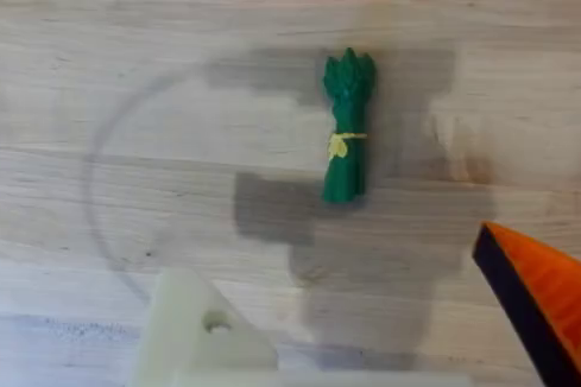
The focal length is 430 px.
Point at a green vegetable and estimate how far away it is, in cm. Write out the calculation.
Location: (346, 128)
Opposite edges: (349, 48), (349, 202)
Size in the image = 202 − 48 = 154 px
Physical size ≈ 10.0 cm
Distance = focal length × physical size / size in the image = 430 × 10.0 / 154 = 27.9 cm
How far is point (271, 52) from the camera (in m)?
0.300
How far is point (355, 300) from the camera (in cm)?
33.3
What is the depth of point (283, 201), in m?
0.321
